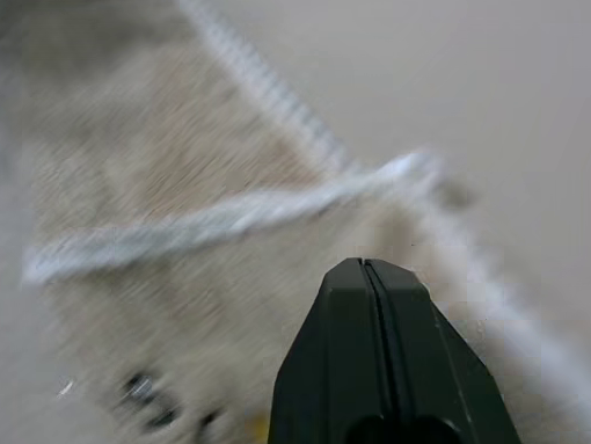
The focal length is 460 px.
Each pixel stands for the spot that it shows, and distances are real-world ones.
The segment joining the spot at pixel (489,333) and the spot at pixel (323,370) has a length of 6 cm.
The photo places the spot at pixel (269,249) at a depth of 13 cm.
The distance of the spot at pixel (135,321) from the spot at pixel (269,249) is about 4 cm.
